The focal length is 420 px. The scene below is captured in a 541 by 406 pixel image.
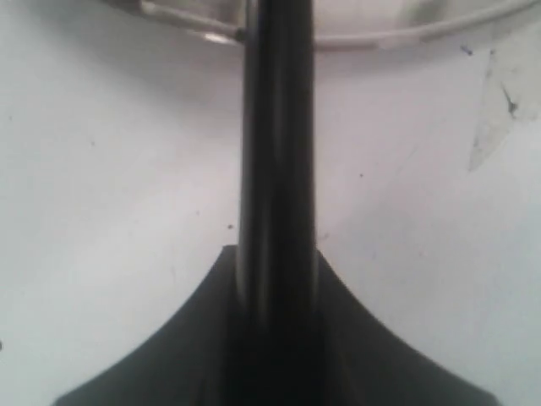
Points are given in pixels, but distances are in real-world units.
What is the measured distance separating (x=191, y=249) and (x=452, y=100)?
9.1 centimetres

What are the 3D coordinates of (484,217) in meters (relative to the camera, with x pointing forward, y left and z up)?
(0.135, -0.070, -0.011)

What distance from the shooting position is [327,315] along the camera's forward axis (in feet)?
0.270

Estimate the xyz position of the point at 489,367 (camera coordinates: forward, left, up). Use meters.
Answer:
(0.146, -0.076, -0.063)

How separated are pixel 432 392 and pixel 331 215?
72 mm

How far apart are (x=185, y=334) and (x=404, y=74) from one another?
0.094m

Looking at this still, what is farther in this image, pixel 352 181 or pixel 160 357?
pixel 352 181

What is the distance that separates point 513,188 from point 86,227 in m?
0.132

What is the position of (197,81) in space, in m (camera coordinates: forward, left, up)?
(0.117, 0.020, 0.029)

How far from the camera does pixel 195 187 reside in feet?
0.405

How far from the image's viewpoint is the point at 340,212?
5.11 inches

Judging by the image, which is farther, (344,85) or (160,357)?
(344,85)

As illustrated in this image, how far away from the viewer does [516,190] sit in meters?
0.135

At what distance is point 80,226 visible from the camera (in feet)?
0.399

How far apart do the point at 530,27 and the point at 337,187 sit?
0.073 meters

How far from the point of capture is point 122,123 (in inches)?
4.60

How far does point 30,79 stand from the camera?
0.111m

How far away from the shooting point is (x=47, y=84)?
0.368 feet

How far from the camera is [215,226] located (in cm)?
12.7

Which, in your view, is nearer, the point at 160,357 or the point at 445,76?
the point at 160,357

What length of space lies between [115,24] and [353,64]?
0.067 metres
